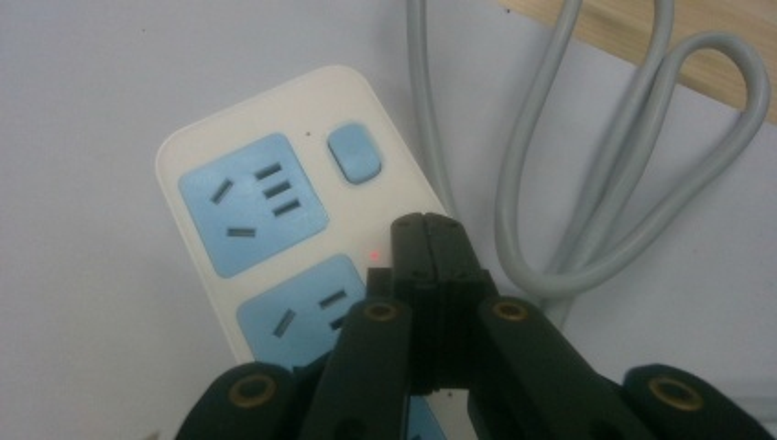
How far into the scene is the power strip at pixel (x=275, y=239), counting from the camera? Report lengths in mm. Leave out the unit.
114

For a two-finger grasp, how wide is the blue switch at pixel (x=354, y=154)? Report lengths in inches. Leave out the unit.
0.5

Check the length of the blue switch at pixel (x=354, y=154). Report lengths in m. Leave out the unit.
0.018

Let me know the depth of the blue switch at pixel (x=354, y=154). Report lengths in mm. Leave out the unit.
117

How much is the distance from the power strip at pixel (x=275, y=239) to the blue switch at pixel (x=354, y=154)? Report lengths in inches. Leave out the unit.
1.3

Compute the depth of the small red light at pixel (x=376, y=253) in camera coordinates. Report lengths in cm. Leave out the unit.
11.2

